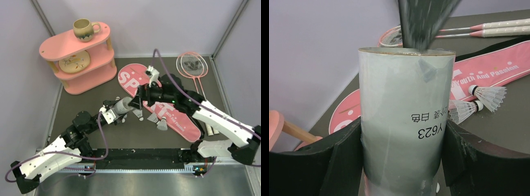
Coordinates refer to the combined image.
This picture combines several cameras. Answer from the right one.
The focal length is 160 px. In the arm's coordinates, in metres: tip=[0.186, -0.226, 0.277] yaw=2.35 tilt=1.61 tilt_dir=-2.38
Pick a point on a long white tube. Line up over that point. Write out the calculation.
Long white tube: at (401, 114)
Spot straight below the gripper: (455, 186)
Offset right in the picture: about 0.023 m, ignoring height (the point only appears left of the landing spot because of the viewpoint)
Offset up in the picture: about -0.037 m, ignoring height (the point only appears above the landing spot because of the viewpoint)
Picture right, in the arm's axes = (cos(yaw), sin(yaw)) = (cos(2.35), sin(2.35)) = (-0.703, 0.711)
Picture up, in the arm's axes = (-sin(yaw), cos(yaw)) = (-0.711, -0.703)
Move = offset right * picture right + offset up * picture up = 0.023 * (-0.703, 0.711) + (-0.037) * (-0.711, -0.703) = (0.010, 0.042) m
Target = tip + move = (0.186, -0.226) + (0.010, 0.042) = (0.196, -0.184) m
Length of the move = sqrt(0.010^2 + 0.042^2) = 0.043 m
Lined up to begin with (within 0.02 m)? 0.043 >= 0.02, so no
